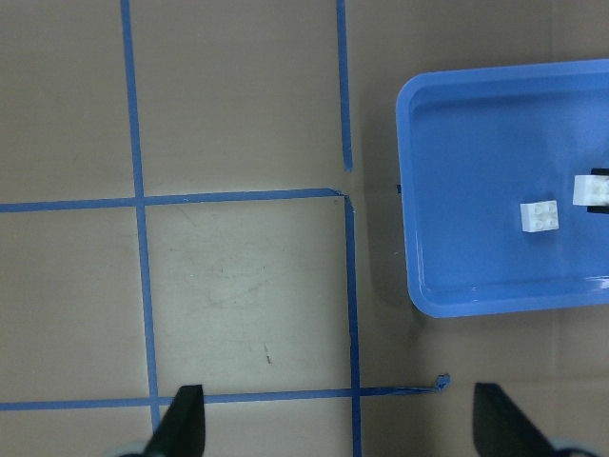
From this vantage point, how far off is the point at x=336, y=157? Use millimetres.
505 millimeters.

I'd like the distance from the camera to the point at x=242, y=247. Use millimetres.
514 millimeters.

For this image, is the point at x=419, y=425 less than 390 millimeters away from the camera? True or false?
False.

How far back from the lens is the point at x=451, y=139? Use millimetres.
498 millimeters.

The point at x=419, y=425 to the point at x=336, y=157, how far? Use millimetres.
334 millimeters.

What's the depth of the point at x=523, y=378 in this frame? Use millimetres.
520 millimeters.

